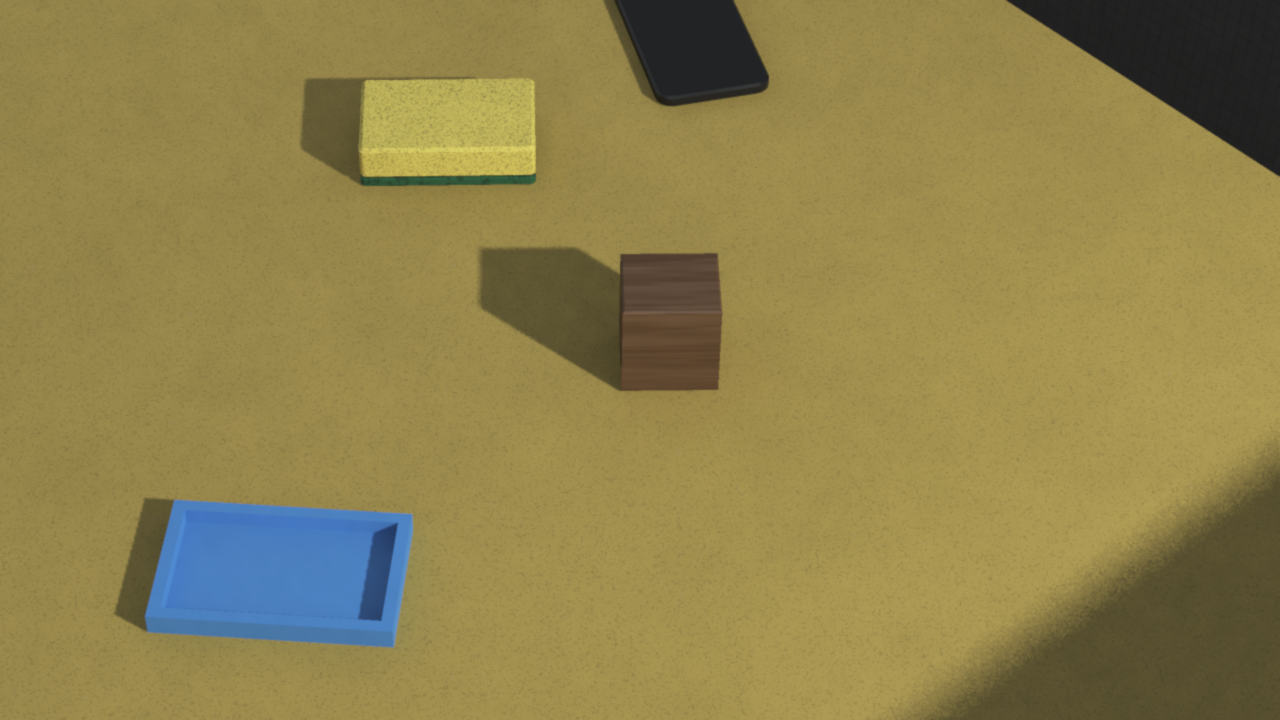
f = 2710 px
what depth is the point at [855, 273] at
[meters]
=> 1.48
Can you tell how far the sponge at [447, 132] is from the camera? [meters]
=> 1.52
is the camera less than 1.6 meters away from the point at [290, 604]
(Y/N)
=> Y
